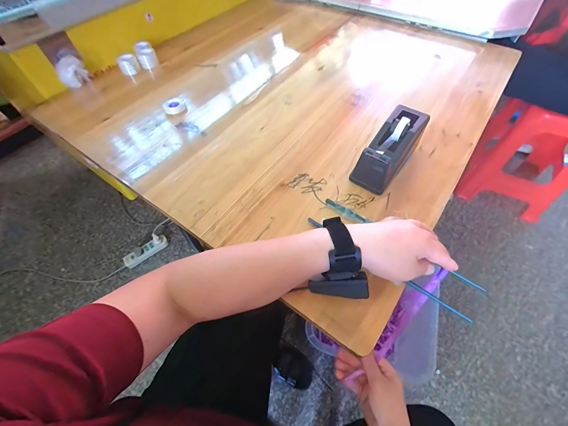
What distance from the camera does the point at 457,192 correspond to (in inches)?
52.98

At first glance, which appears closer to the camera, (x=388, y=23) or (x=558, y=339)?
(x=388, y=23)

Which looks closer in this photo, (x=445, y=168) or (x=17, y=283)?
(x=445, y=168)

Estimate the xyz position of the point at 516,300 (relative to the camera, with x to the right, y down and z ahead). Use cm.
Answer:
(87.7, 33.2, 101.2)

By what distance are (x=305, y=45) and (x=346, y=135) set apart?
38.5 centimetres

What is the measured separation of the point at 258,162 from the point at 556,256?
1345mm

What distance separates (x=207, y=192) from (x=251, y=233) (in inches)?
4.43

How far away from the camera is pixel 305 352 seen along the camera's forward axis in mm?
946

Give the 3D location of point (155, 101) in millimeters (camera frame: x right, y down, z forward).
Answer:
(-293, -254, 610)

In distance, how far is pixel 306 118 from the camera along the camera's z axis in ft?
1.820

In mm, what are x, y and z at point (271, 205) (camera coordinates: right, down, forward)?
(-20, -12, 431)

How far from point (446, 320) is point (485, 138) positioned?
3.074 feet

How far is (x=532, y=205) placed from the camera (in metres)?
1.153

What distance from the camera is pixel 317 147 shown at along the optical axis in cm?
50.5

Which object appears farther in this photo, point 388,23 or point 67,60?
point 388,23

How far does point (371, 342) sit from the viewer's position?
318 mm

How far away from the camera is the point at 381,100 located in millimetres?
577

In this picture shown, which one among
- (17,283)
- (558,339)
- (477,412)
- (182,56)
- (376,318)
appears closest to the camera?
(376,318)

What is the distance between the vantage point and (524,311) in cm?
98.9

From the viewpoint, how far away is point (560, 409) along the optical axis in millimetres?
828

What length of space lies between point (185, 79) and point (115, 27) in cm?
22.7

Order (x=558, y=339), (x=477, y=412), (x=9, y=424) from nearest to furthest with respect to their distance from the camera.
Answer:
(x=9, y=424), (x=477, y=412), (x=558, y=339)

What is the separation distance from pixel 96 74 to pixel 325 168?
0.652 m
